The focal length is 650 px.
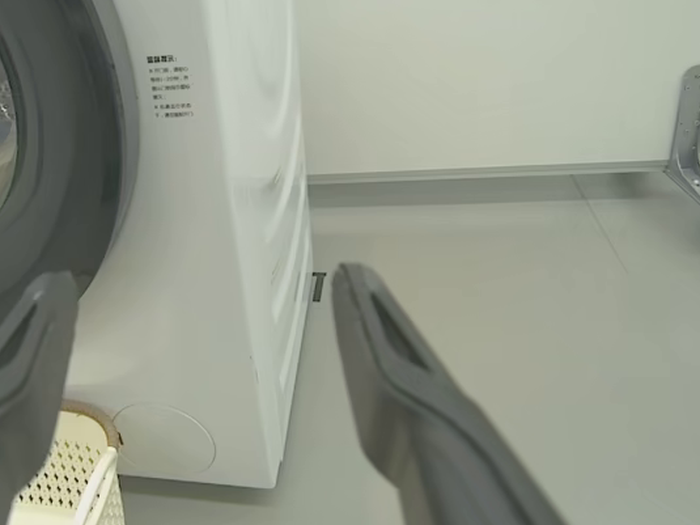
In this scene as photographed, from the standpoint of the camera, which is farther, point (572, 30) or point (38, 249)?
point (572, 30)

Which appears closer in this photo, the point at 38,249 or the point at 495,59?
the point at 38,249

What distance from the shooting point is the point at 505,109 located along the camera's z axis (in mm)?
1113

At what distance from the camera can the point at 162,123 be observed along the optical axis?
44.6cm

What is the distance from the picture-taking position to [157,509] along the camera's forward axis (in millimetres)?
669

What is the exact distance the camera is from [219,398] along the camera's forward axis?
1.950ft

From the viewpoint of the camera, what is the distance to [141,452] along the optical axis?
645 millimetres

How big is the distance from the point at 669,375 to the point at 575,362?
97 mm

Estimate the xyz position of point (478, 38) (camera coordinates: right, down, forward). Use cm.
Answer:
(19.7, -35.2, 104.8)

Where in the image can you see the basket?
(85, 520)

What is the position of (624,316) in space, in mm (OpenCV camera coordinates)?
(347, 65, 940)

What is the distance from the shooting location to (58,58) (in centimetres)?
39.0

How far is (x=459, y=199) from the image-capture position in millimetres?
1241

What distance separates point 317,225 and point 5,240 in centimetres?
73.0

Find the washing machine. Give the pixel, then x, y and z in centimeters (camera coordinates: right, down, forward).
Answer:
[223, 126], at (-8.9, -9.7, 44.9)

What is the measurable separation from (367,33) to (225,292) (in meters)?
0.656

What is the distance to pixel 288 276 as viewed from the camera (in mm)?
744

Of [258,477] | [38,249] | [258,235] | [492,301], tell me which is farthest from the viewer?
[492,301]

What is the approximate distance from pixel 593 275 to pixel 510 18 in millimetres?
401
